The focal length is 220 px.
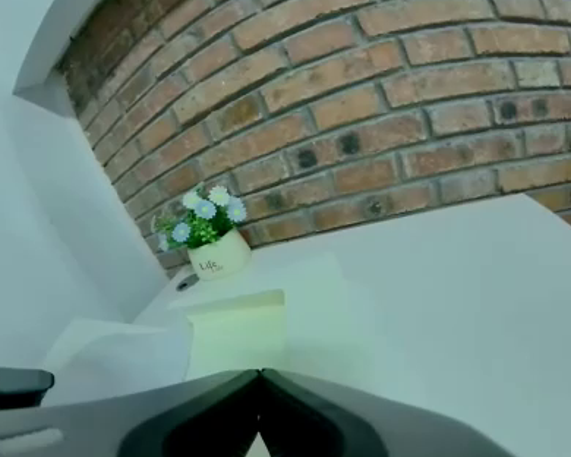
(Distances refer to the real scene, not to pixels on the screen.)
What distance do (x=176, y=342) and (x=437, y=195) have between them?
492mm

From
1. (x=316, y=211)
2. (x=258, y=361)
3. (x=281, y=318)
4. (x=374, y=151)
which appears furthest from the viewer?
(x=316, y=211)

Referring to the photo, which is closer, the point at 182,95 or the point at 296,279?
the point at 296,279

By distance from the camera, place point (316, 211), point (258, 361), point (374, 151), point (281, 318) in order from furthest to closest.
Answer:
point (316, 211)
point (374, 151)
point (281, 318)
point (258, 361)

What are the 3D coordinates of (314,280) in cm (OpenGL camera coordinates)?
(2.9, -5.2, -21.8)

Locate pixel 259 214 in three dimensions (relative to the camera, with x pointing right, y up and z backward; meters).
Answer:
(-0.052, 0.029, -0.452)

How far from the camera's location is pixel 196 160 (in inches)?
16.97

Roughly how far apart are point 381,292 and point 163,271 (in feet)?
1.978

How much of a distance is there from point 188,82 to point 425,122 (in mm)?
413

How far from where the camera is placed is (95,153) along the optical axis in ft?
1.554

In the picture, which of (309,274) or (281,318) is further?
(281,318)

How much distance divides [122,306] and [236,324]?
0.424 meters

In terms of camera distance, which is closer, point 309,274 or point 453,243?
point 309,274

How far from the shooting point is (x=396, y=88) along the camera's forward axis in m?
0.306

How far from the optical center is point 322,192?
0.404m

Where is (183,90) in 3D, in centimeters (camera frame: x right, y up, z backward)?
(-18.6, 27.1, -37.2)

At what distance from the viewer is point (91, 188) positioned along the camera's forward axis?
1.521ft

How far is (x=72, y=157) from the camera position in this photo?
427 mm

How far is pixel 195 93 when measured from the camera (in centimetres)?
37.2

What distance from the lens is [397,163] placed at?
352 millimetres

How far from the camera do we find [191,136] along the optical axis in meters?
0.411

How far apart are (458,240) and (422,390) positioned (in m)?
0.224

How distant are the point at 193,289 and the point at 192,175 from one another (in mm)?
243
